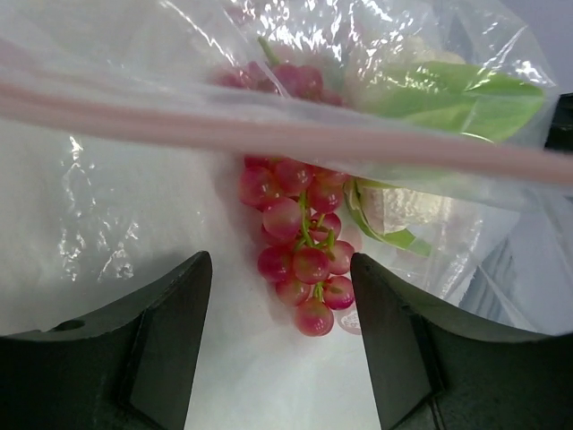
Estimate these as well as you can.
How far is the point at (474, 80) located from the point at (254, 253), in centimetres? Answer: Roughly 15cm
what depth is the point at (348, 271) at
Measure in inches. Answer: Roughly 7in
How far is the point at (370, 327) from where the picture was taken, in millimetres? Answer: Roughly 122mm
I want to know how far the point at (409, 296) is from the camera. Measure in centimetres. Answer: Roughly 10cm
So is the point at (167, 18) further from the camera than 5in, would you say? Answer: Yep
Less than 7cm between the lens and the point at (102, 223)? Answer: Nope
